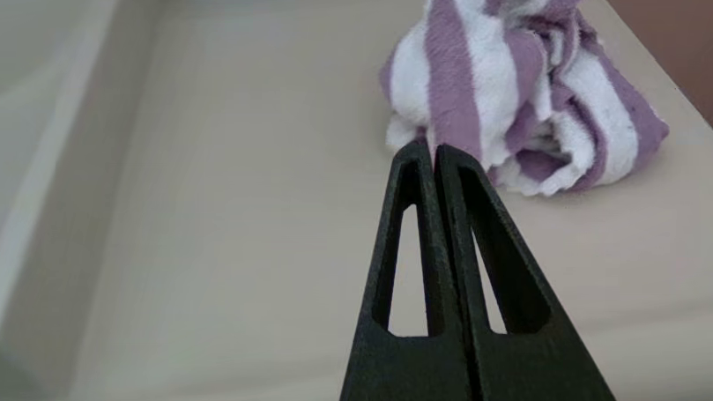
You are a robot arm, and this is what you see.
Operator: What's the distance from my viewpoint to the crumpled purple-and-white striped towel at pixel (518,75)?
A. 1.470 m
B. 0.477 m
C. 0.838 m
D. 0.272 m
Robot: D
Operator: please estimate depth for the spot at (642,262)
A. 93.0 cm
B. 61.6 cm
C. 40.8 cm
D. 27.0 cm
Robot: D
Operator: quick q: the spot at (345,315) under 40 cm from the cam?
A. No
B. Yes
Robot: B
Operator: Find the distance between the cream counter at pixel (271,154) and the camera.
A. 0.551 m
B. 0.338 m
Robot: B
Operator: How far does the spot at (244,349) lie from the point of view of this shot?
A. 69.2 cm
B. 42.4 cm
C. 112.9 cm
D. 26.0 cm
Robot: D
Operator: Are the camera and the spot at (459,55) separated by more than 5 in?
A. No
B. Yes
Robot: B
